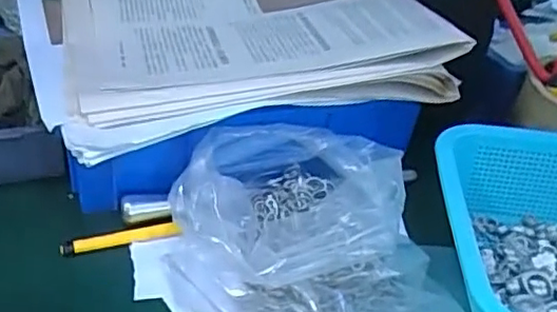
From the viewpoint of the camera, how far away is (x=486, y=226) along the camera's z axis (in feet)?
1.624

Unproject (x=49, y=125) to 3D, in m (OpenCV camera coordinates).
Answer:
(-0.147, -0.019, 0.403)

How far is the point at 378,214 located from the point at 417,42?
0.130 metres

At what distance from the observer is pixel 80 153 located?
0.387 m

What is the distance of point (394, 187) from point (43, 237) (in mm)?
244

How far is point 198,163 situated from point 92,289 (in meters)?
0.109

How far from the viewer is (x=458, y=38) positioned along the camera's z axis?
1.474ft

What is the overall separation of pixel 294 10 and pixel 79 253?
25.7 cm

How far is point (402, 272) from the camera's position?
16.63 inches

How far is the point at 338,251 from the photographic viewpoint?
1.299 ft

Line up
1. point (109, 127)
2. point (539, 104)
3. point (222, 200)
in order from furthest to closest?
point (539, 104), point (222, 200), point (109, 127)

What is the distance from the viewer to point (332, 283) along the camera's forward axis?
414mm

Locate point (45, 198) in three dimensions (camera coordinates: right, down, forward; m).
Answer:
(-0.178, 0.033, 0.481)

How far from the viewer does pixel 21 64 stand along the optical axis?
0.526 m

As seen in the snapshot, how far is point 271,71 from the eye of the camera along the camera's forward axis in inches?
17.20

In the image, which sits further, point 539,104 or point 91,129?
point 539,104

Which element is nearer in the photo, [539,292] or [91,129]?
[91,129]

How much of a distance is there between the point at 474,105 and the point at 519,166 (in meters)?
0.113

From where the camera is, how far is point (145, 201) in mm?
461

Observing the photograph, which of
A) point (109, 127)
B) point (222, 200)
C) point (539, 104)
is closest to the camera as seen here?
point (109, 127)

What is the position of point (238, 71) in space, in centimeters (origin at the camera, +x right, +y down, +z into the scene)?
(-2.7, -5.7, 43.0)

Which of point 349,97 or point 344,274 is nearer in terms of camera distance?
point 344,274

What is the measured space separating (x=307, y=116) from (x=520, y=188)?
17.3 centimetres
